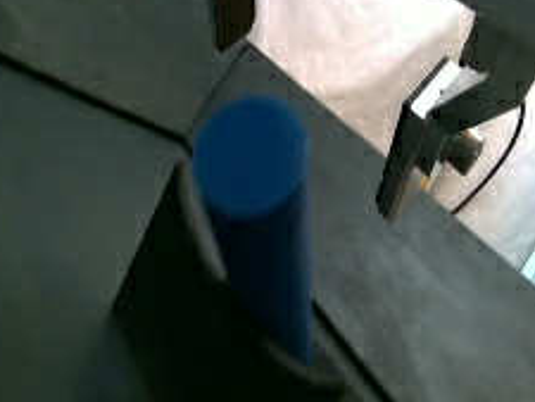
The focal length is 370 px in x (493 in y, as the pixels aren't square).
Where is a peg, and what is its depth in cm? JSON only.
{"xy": [250, 205], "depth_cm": 11.8}
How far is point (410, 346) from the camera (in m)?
0.363
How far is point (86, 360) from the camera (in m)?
0.173
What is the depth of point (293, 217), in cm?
12.6
